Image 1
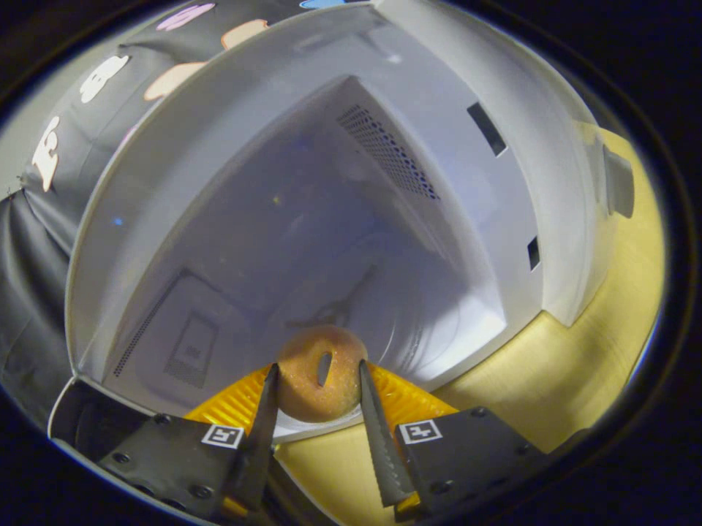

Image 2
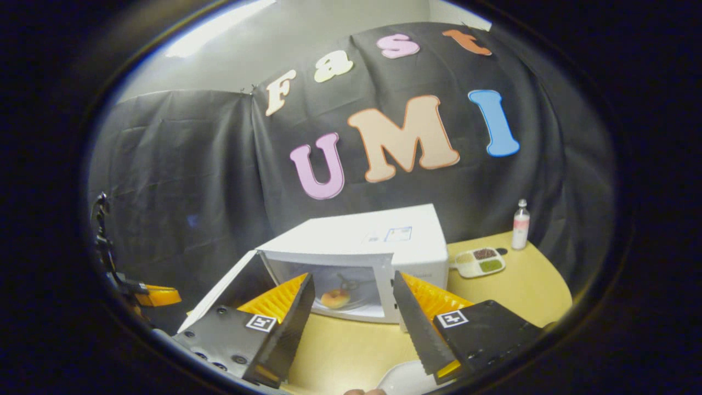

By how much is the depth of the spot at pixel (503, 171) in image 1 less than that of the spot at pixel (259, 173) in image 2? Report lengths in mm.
874
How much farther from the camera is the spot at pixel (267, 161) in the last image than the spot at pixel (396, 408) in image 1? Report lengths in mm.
791
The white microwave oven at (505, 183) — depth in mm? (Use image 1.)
76
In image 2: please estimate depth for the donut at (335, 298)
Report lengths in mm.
374
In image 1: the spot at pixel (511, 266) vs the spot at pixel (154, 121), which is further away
spot at pixel (511, 266)
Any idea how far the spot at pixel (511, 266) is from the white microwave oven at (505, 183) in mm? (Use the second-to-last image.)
50
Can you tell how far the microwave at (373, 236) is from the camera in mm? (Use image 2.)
331
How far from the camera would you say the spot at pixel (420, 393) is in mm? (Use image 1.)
96
